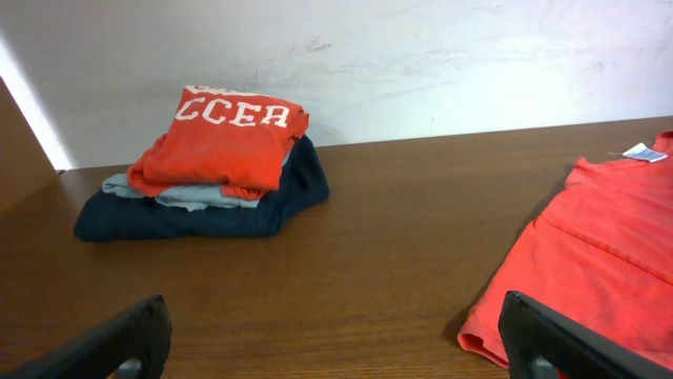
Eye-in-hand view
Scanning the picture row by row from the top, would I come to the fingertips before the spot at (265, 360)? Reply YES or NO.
YES
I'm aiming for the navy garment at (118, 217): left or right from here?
left
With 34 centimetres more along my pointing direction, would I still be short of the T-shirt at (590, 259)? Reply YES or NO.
NO
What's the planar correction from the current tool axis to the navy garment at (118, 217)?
left by 266 millimetres / down by 138 millimetres
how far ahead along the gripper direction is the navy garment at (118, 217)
282 millimetres
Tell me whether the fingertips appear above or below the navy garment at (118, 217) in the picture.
below
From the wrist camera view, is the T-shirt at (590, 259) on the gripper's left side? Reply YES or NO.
NO
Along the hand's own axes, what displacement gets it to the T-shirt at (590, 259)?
right by 245 millimetres / down by 132 millimetres / forward by 194 millimetres
